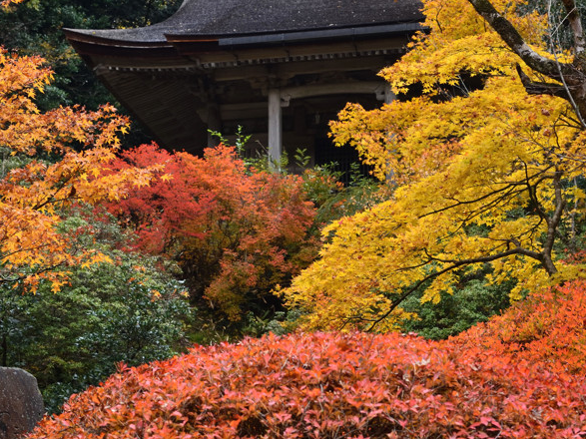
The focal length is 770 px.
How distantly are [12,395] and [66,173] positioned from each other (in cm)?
194

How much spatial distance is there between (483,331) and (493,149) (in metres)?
1.47

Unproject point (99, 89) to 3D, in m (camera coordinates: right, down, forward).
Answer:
(-5.03, -3.37, 20.17)

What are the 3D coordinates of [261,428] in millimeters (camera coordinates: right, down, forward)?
(-124, 812, 2955)

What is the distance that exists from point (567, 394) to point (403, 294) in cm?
415

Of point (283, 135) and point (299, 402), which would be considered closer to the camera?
point (299, 402)

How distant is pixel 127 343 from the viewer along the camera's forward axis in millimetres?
8355

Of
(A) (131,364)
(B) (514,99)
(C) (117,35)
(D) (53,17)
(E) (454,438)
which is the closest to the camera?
(E) (454,438)

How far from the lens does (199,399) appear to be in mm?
3064

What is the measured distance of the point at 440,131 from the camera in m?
6.89

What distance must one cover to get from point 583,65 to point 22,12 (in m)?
15.6

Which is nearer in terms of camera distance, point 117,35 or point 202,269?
point 202,269

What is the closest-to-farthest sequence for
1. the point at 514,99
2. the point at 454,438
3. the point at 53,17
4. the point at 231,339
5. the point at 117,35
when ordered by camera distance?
the point at 454,438 < the point at 514,99 < the point at 231,339 < the point at 117,35 < the point at 53,17

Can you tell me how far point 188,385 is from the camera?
3.06m

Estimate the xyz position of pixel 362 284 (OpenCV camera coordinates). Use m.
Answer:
(0.62, 0.59, 6.91)

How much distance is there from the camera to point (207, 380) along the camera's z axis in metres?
3.15

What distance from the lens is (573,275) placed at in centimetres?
716

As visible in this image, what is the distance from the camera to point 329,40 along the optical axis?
13899mm

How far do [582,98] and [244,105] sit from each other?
36.6 feet

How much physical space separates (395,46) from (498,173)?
8031 mm

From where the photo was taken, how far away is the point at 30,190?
647 centimetres

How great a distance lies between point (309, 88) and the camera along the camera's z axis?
15.3 m

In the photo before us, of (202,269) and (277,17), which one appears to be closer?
(202,269)
